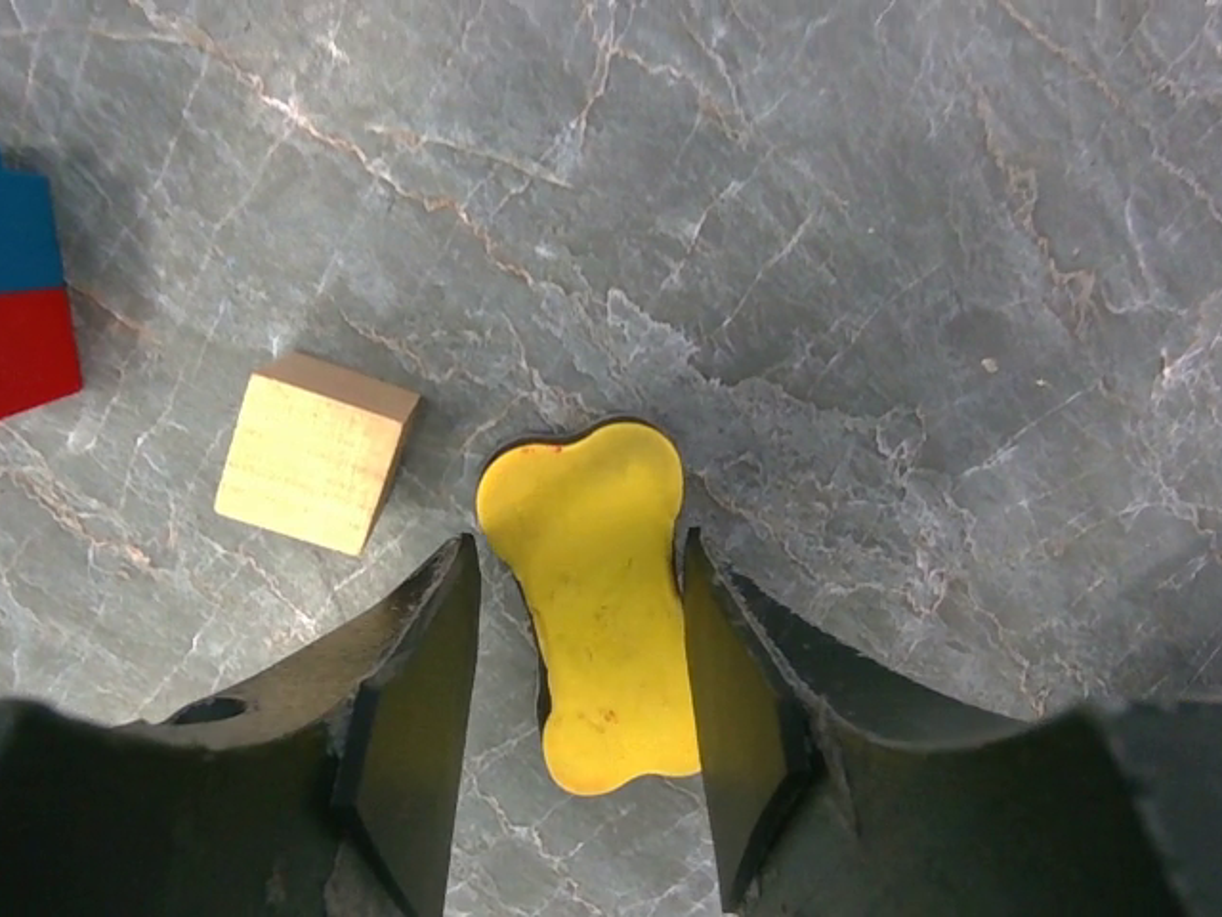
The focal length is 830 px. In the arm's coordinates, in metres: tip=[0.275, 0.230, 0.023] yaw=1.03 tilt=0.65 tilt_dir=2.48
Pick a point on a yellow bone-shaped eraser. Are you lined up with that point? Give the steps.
Yellow bone-shaped eraser: at (606, 602)
Spot straight below the gripper: (580, 554)
Error right in the image ≈ 0.005 m
Error up in the image ≈ -0.008 m
Image right, in the arm's axes = (cos(yaw), sin(yaw)) = (cos(1.03), sin(1.03)) = (0.515, 0.857)
Image up, in the arm's axes = (-sin(yaw), cos(yaw)) = (-0.857, 0.515)
Move = error right × image right + error up × image up = 0.005 × (0.515, 0.857) + (-0.008) × (-0.857, 0.515) = (0.009, 0.000) m
Target = tip + move = (0.275, 0.230) + (0.009, 0.000) = (0.284, 0.230) m
Length of the move = √(0.009² + 0.000²) = 0.009 m
Lined up (within 0.02 m)? 0.009 < 0.02, so yes
